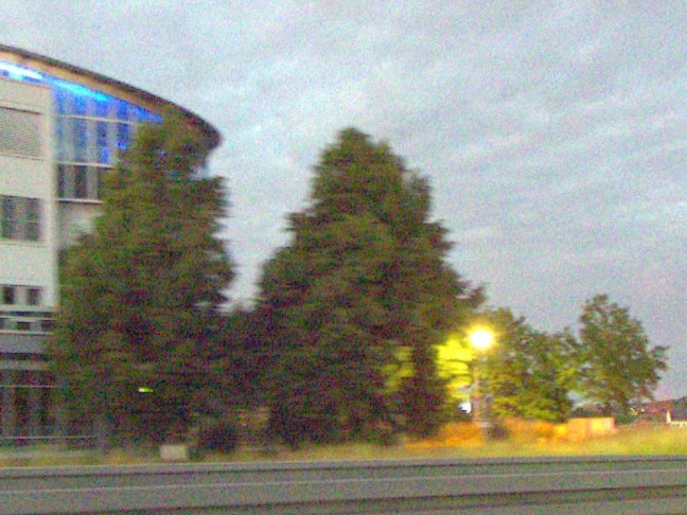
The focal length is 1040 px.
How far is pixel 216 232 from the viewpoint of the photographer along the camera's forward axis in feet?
117

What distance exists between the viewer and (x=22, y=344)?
125 ft

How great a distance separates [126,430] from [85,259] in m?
6.03

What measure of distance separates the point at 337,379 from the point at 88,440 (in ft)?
40.5

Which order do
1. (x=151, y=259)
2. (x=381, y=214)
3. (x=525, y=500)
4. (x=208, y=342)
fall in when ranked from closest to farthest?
(x=525, y=500)
(x=151, y=259)
(x=208, y=342)
(x=381, y=214)

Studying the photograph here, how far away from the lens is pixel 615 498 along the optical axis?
7.39m

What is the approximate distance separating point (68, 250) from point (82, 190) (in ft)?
8.67

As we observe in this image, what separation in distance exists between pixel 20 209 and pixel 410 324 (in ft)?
62.6

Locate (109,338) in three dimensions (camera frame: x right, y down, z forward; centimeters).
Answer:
(-773, 251, 3383)

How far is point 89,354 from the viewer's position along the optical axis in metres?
34.5

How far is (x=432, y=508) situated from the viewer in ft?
20.9

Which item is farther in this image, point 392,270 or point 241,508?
point 392,270

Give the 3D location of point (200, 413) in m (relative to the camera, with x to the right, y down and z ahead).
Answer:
(-6.16, 6.40, 44.00)

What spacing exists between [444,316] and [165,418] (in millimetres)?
10415

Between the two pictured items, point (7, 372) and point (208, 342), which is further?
point (7, 372)

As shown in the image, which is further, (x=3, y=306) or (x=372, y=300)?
(x=3, y=306)

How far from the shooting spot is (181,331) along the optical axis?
3439 cm

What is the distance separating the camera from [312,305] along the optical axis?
3458 centimetres

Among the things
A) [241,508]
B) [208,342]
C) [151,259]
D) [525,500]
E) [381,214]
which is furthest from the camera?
[381,214]

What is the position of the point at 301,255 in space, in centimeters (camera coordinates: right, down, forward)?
(-151, -4, 3670)

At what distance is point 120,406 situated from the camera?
35.1 metres

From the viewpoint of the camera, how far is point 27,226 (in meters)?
44.6

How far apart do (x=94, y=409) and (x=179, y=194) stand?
787cm
